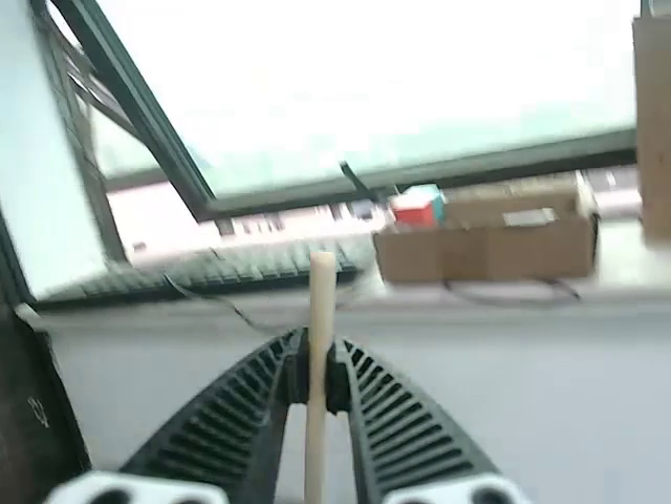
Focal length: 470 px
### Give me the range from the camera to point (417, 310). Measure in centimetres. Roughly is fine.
43 cm

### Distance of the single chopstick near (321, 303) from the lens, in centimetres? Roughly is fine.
13 cm

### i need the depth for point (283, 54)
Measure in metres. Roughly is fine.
0.75 m

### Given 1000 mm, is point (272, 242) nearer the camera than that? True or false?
true

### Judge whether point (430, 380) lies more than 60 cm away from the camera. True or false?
false

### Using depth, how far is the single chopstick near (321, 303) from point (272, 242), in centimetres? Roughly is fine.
56 cm

